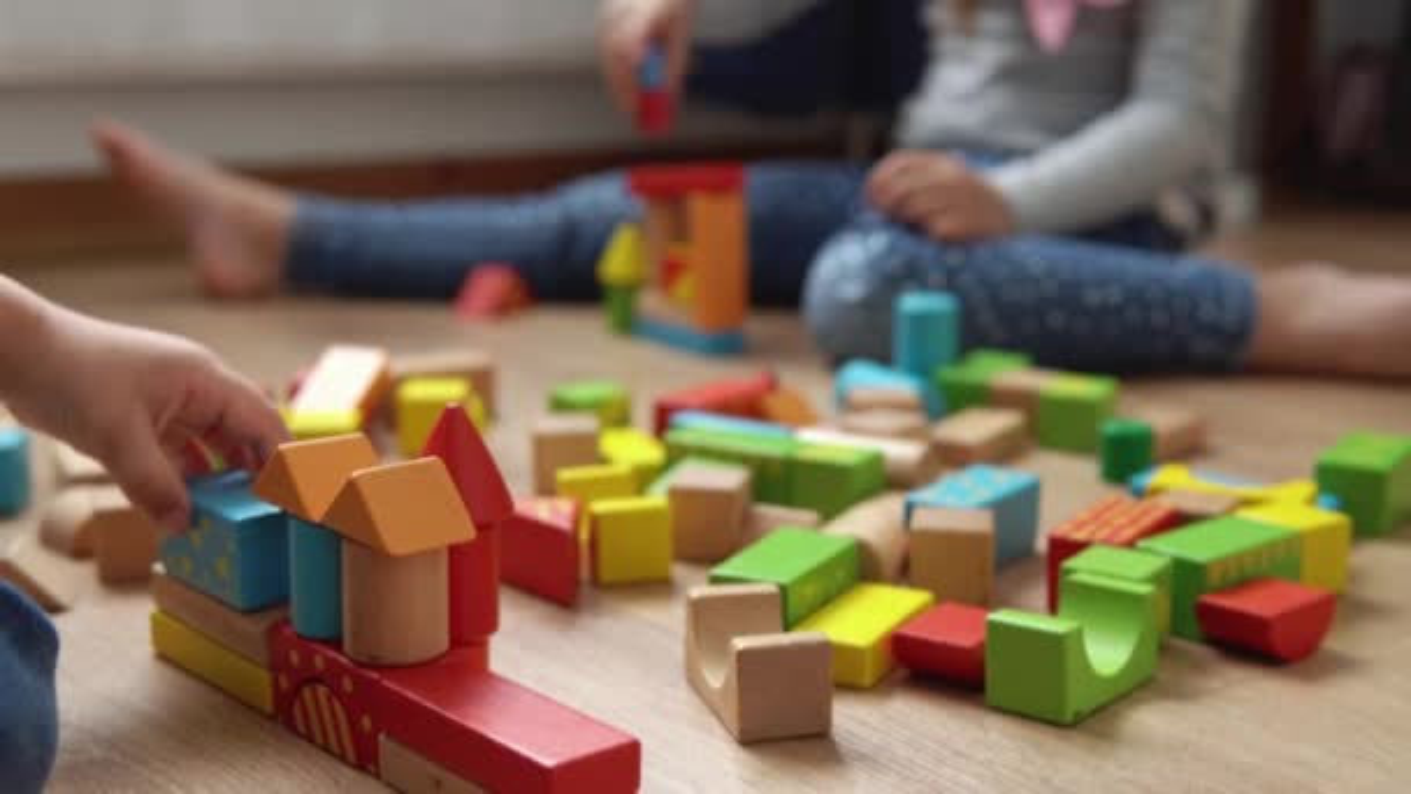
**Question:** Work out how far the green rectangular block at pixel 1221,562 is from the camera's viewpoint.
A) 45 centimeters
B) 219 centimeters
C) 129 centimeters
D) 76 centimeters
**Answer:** D

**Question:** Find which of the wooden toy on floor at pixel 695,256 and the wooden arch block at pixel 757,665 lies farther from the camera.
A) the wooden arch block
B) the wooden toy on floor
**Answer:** B

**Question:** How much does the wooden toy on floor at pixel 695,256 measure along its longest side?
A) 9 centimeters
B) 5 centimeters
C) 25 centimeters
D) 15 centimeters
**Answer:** A

